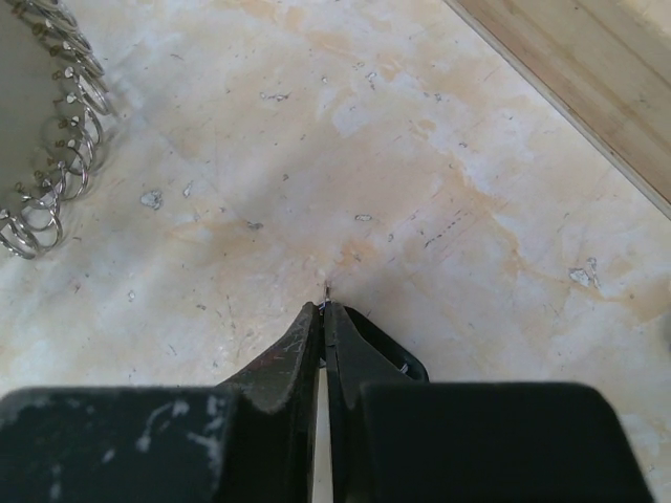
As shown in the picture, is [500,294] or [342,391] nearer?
[342,391]

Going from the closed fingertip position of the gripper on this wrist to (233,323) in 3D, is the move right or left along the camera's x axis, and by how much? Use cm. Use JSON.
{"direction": "left", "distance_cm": 3.5}

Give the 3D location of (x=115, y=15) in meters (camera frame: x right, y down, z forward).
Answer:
(-0.094, -0.103, 0.174)

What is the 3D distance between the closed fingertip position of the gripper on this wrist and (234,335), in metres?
0.038

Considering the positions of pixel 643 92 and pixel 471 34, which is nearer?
pixel 643 92

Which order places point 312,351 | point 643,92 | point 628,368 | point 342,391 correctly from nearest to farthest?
1. point 342,391
2. point 312,351
3. point 643,92
4. point 628,368

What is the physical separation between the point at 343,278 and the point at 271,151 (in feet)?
0.192

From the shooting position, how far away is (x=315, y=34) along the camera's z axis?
17.0 centimetres

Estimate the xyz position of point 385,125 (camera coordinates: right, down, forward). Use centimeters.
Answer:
(2.0, -5.2, 16.4)

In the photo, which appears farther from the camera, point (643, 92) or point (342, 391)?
point (643, 92)

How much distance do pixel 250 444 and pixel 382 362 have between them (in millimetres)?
60

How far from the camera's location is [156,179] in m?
0.165

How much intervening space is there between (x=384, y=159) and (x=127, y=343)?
0.123 m

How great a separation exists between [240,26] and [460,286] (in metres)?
0.140

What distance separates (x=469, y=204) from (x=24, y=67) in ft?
0.526

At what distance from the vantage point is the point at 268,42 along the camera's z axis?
17.0 centimetres

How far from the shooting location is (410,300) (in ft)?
0.513

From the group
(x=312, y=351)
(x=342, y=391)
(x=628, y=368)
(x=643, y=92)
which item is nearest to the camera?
(x=342, y=391)

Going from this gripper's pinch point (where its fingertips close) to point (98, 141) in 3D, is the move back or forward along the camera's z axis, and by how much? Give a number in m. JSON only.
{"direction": "forward", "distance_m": 0.019}

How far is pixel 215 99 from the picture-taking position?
0.552ft

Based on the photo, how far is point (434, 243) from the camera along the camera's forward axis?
158 mm

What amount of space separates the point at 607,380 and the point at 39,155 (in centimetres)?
22.6

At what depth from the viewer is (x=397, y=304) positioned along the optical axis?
156 millimetres

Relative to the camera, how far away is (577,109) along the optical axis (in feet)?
0.505

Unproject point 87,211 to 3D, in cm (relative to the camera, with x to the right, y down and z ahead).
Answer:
(-10.0, -1.8, 16.5)

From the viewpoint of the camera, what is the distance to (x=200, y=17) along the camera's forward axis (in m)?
0.172

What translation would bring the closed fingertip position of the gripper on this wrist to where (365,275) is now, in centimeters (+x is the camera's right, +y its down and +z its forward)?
(1.5, -1.2, 0.9)
